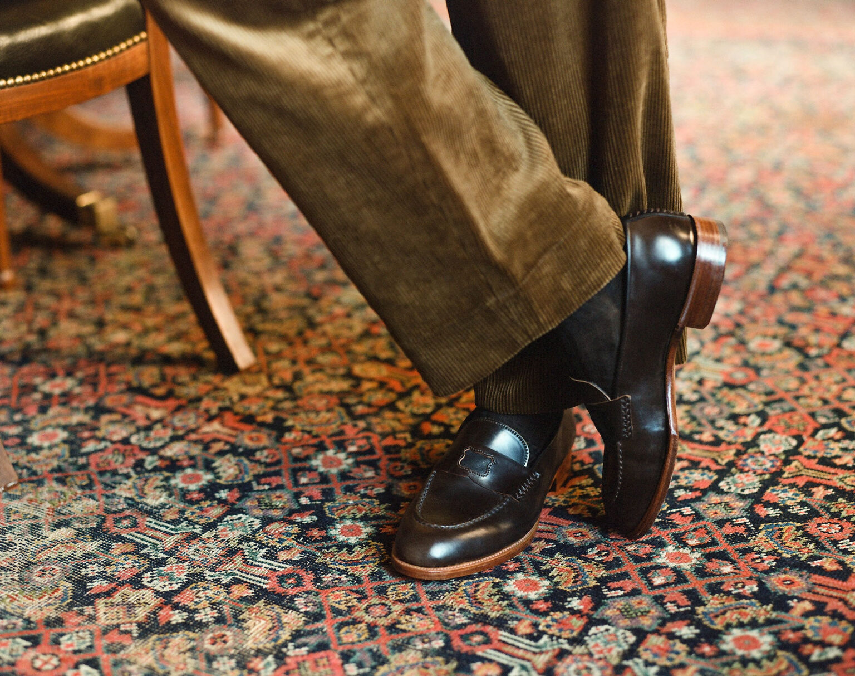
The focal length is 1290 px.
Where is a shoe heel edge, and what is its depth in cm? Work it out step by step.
Location: (705, 273)
Endpoints: (696, 327), (714, 220)
Size in the image = √((714 - 696)² + (327 - 220)²) = 109 px
Actual size ≈ 9.3 cm
Distance = focal length · actual size / size in the image = 1290 · 9.3 / 109 = 110.1 cm
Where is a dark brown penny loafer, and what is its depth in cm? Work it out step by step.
Location: (650, 358)
Endpoints: (619, 530), (681, 214)
Size in the image = √((681 - 619)² + (530 - 214)²) = 322 px
Actual size ≈ 27.7 cm
Distance = focal length · actual size / size in the image = 1290 · 27.7 / 322 = 111.0 cm
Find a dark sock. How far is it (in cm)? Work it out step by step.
Location: (595, 335)
Endpoints: (586, 380), (620, 272)
Size in the image = √((620 - 586)² + (380 - 272)²) = 113 px
Actual size ≈ 9.6 cm
Distance = focal length · actual size / size in the image = 1290 · 9.6 / 113 = 109.6 cm
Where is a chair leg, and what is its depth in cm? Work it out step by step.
Location: (183, 205)
Endpoints: (150, 18), (226, 370)
Size in the image = √((226 - 150)² + (370 - 18)²) = 360 px
Actual size ≈ 40.4 cm
Distance = focal length · actual size / size in the image = 1290 · 40.4 / 360 = 144.8 cm
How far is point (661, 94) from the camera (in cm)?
111.7
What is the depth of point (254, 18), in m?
1.029
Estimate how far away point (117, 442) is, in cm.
134.7
